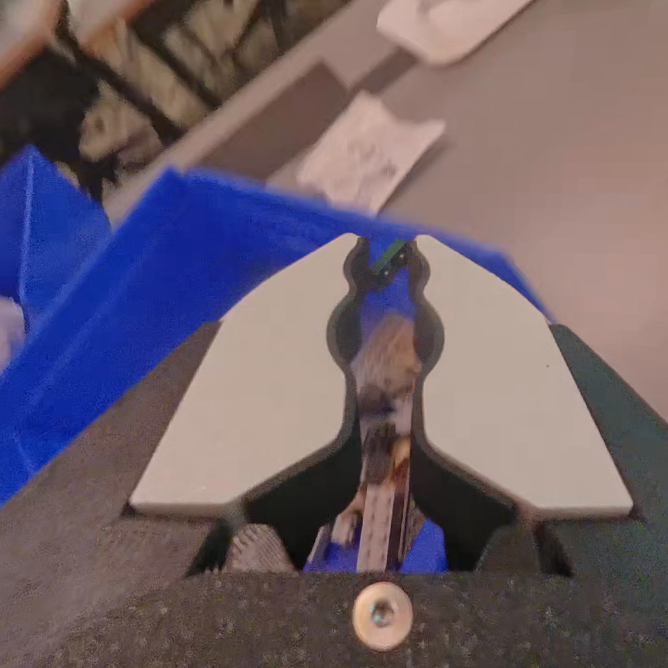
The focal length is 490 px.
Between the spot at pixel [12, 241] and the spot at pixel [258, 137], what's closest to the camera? The spot at pixel [258, 137].
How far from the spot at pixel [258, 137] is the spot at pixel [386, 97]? Roughly 160 mm.
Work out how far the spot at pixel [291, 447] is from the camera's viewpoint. Roughly 74 mm.
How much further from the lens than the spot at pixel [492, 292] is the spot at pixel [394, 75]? Roughly 331 mm.
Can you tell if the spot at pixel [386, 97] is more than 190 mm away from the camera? Yes.
